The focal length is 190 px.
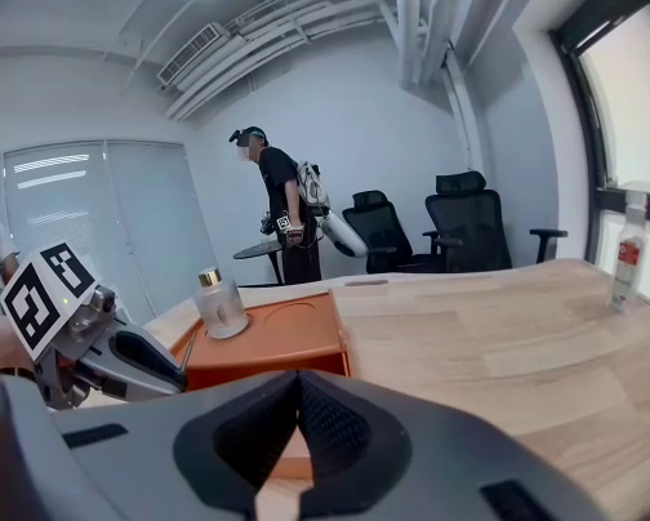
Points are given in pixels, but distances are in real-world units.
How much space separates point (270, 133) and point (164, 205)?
148.8cm

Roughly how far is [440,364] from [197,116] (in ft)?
11.162

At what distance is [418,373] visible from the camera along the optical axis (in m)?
0.217

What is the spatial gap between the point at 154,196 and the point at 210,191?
0.727m

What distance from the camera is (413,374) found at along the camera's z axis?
0.217 metres

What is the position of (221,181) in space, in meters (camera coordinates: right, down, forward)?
(-1.289, -1.036, 2.177)

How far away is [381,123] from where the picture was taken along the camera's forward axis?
1667mm

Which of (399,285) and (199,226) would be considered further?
(199,226)

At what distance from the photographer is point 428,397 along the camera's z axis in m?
0.179

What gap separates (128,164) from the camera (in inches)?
53.52

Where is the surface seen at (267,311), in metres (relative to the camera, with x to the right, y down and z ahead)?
(-0.094, 0.084, 0.304)

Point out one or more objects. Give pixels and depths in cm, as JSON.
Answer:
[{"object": "container", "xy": [268, 332], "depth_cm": 24.8}]

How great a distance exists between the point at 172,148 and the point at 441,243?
9.744ft

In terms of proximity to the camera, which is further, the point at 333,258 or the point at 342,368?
the point at 333,258

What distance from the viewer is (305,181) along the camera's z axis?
1.233 meters

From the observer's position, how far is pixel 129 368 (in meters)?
0.103

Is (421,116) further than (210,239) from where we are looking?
No

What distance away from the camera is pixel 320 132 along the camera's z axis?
6.000 feet
